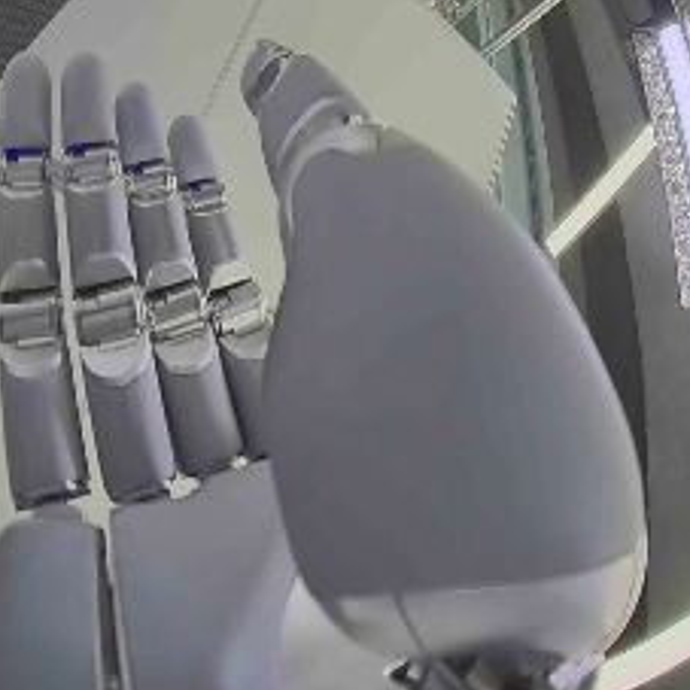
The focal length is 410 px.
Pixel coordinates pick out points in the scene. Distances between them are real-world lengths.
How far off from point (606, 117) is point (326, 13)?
223.0 cm

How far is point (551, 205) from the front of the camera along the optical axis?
8.537ft

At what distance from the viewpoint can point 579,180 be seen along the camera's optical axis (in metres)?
2.483

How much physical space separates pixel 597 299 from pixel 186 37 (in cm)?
250.7

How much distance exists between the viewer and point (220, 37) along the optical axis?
3.876 feet

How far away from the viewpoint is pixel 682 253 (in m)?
0.494

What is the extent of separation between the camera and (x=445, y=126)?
52.65 inches

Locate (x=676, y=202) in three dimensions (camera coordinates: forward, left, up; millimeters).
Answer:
(497, -507, 139)

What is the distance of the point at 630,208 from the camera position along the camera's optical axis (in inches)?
85.99

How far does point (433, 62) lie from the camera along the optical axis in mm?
1245

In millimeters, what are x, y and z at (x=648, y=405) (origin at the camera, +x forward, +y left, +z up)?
(2020, -1702, -367)

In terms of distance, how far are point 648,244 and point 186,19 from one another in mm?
2572

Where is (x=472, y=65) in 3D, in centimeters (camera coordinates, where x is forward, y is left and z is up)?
(127.0, -46.9, 76.8)

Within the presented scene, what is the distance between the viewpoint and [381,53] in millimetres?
1214

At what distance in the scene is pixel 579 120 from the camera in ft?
8.206

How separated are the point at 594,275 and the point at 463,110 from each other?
1597mm
